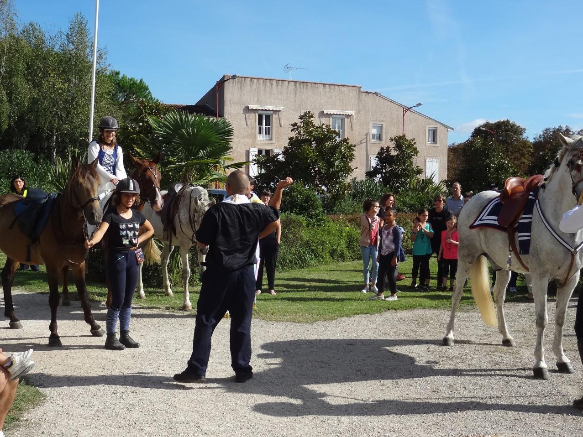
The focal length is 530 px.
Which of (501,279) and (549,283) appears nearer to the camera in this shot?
(501,279)

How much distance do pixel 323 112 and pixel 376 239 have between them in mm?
33750

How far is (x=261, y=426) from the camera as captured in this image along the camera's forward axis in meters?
4.11

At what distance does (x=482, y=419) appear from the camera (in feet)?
14.2

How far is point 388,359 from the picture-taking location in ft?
20.4

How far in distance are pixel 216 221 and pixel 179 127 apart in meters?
7.49

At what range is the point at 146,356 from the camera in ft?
19.6

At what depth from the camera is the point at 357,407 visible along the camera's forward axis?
15.1ft

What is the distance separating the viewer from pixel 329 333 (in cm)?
746

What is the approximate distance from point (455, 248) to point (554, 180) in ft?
18.7

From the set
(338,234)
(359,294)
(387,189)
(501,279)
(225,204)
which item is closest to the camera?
(225,204)

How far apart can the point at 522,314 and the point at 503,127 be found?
43.6 m

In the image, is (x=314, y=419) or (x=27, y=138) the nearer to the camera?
(x=314, y=419)

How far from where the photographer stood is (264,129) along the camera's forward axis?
42.6m

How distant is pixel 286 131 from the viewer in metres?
43.0

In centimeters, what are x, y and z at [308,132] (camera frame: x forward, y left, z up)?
(2435, -80, 400)

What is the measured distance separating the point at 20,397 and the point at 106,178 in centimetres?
394

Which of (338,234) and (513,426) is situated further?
(338,234)

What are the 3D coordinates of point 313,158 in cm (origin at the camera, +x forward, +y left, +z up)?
(2365, -98, 267)

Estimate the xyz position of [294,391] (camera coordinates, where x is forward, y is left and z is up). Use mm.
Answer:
(4999, -30, -1642)

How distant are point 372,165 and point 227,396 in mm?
41757

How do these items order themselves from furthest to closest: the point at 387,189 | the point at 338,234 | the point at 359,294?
the point at 387,189, the point at 338,234, the point at 359,294

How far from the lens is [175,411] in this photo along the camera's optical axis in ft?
14.2
